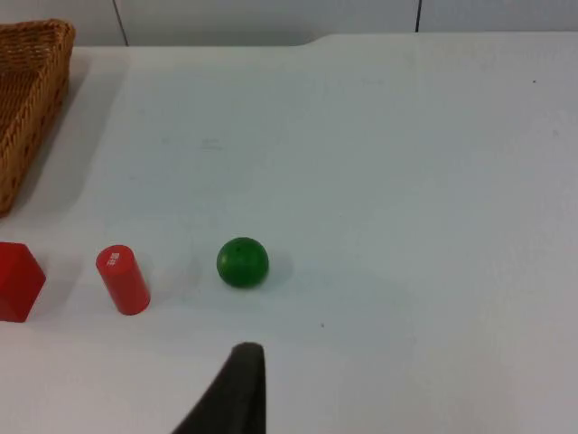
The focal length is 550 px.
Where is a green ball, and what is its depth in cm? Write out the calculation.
Location: (242, 262)
Endpoints: (216, 262), (268, 262)
Size in pixels = 268 - 216 = 52 px
Actual size ≈ 4.3 cm
Distance = focal length × actual size / size in pixels = 550 × 4.3 / 52 = 45.5 cm
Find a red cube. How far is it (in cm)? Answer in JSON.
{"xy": [16, 281], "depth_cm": 44.6}
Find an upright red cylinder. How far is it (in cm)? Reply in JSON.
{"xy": [123, 279], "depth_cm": 42.4}
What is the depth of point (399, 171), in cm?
55.1
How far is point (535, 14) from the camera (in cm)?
70.5
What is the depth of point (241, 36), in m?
0.756
